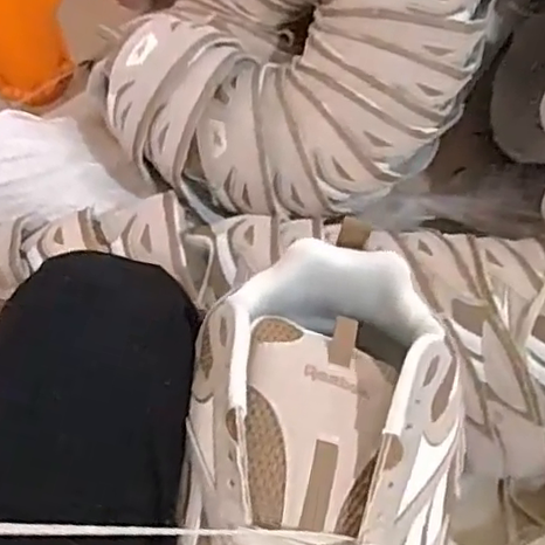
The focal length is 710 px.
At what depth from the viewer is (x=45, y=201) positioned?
2.324 ft

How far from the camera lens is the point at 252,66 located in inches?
27.33

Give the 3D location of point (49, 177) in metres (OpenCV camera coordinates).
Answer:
(-0.225, -0.096, 0.699)

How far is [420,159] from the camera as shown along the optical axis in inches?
30.06

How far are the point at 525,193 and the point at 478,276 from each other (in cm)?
22.7

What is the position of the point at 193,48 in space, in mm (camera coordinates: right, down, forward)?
(-74, -209, 653)

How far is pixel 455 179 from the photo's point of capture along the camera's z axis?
0.84 m

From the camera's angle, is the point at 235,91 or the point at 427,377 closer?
the point at 427,377

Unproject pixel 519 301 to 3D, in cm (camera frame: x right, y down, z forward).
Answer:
(21.7, 2.5, 64.0)

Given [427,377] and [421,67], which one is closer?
[427,377]

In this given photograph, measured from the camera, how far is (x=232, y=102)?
0.67m

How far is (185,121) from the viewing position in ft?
2.12

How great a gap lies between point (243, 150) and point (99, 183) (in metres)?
0.16

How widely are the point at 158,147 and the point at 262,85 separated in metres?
0.12

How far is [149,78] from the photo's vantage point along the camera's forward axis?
64.2 centimetres

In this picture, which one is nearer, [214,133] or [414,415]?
[414,415]

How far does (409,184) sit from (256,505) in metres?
0.61

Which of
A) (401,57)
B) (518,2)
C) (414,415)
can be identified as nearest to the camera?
(414,415)

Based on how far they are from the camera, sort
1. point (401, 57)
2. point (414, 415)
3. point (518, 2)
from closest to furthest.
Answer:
1. point (414, 415)
2. point (401, 57)
3. point (518, 2)

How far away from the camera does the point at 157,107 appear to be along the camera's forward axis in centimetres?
64.5

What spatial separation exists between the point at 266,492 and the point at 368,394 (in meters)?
0.07

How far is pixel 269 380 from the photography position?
31.9 cm

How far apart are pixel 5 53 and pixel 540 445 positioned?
73.2 centimetres
